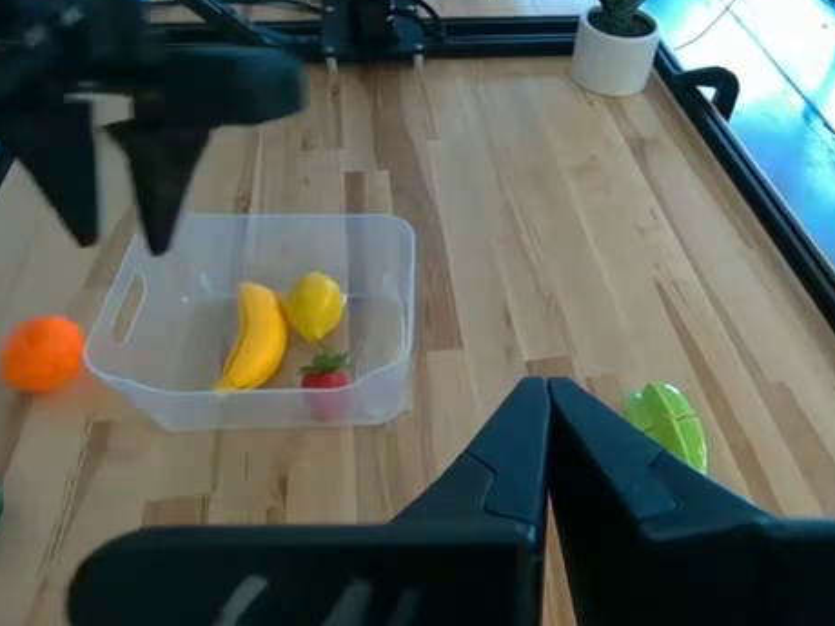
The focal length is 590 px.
remaining stroke from the gripper tips to the small red fruit located at <325, 374>: 284 millimetres
the small red fruit located at <325, 374> side-to-side offset from the fingertips: Left 131 millimetres
the yellow banana located at <260, 342> side relative to gripper (left/right): Left
the yellow banana located at <260, 342> forward offset from the jaw tips along the gripper's axis: 287 millimetres
